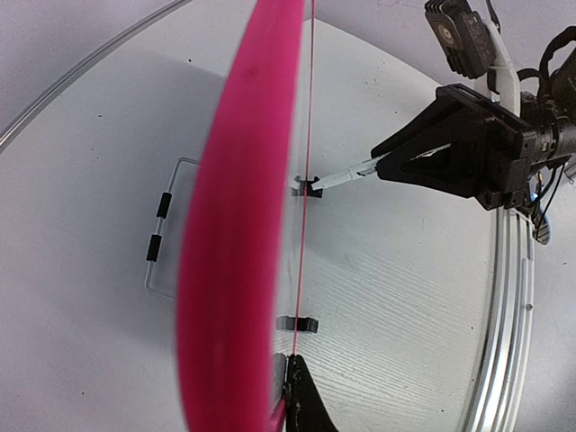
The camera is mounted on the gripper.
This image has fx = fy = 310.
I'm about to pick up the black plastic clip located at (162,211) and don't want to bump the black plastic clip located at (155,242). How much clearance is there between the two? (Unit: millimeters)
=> 22
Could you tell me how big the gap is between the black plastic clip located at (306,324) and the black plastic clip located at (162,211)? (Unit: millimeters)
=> 156
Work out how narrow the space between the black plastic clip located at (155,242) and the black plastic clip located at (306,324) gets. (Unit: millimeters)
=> 133
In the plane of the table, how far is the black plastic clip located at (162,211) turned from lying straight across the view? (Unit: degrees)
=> 83
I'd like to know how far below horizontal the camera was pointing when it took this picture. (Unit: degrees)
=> 61
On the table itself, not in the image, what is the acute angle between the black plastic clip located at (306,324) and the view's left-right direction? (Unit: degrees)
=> 5
